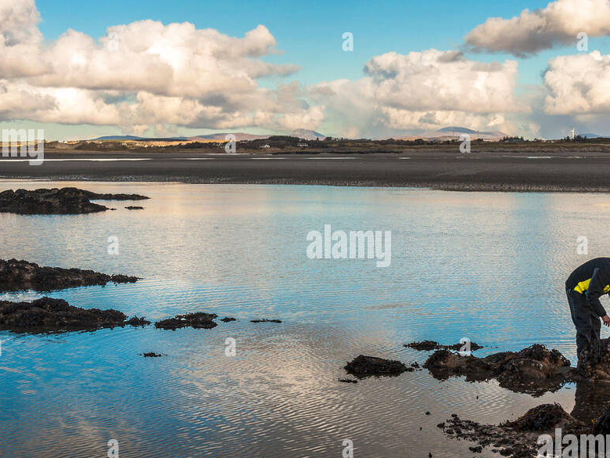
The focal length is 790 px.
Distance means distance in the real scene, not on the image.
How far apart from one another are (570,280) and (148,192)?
47281 mm

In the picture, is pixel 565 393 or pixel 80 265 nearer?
pixel 565 393

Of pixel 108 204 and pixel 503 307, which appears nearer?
pixel 503 307

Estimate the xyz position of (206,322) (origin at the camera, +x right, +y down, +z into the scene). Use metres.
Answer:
(-2.02, 1.94, 16.32)

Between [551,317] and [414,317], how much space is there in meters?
2.93

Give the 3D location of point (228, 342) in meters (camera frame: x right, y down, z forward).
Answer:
(-1.43, 2.14, 14.85)

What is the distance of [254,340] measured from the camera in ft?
49.2

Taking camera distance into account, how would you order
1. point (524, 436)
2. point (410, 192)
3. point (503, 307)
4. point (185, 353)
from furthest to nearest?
1. point (410, 192)
2. point (503, 307)
3. point (185, 353)
4. point (524, 436)

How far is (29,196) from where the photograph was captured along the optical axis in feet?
148

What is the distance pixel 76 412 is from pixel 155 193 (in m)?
46.6

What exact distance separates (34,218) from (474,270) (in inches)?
1023

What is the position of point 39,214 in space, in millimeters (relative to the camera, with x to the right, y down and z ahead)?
(-13882, -698, 42299)

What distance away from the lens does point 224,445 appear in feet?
31.4

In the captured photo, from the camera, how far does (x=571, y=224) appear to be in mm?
34337

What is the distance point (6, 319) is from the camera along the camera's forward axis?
16750mm

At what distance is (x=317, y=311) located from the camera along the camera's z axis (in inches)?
690

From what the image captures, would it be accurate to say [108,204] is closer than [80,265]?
No

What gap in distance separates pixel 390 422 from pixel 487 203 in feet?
121

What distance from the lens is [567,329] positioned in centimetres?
1534

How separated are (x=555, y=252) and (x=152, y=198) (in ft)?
106

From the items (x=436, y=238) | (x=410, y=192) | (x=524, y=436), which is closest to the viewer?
(x=524, y=436)

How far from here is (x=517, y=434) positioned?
979cm

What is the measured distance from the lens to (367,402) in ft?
36.8
